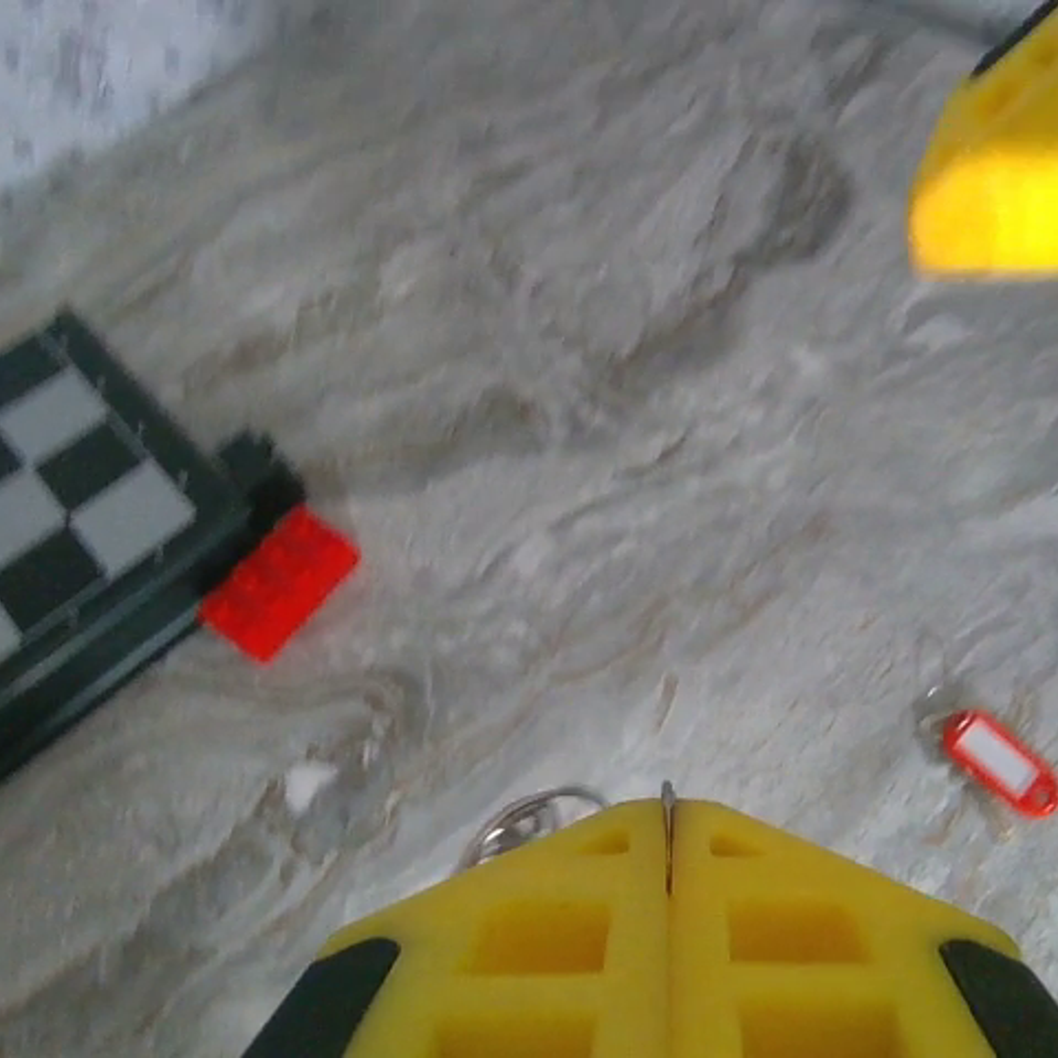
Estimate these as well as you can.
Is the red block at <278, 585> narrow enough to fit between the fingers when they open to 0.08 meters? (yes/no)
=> Yes
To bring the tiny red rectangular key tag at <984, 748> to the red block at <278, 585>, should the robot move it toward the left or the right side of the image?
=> Left
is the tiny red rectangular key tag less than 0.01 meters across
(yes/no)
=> No
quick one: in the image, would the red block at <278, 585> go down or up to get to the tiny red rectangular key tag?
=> Down
